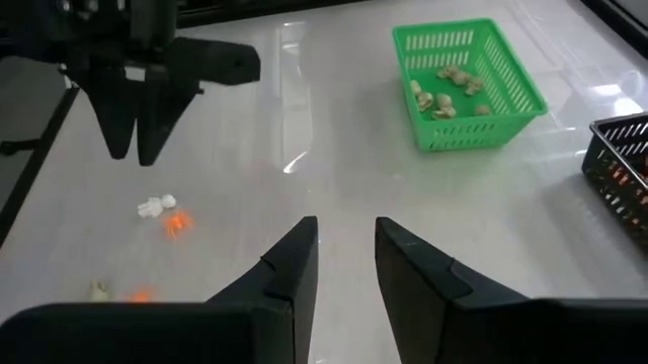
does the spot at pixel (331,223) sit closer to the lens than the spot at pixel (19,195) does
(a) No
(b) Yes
b
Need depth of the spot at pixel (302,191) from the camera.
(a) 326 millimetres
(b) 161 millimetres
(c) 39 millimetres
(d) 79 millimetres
a
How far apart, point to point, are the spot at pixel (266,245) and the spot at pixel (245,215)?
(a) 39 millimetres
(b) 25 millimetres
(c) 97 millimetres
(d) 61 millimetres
a
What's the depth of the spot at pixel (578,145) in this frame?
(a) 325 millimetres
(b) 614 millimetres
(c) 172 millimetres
a
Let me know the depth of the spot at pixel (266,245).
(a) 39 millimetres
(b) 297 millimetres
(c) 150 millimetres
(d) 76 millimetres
b
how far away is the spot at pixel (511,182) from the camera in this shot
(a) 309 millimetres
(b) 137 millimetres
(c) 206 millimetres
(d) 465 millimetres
a
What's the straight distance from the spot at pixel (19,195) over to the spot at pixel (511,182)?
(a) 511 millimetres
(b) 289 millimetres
a
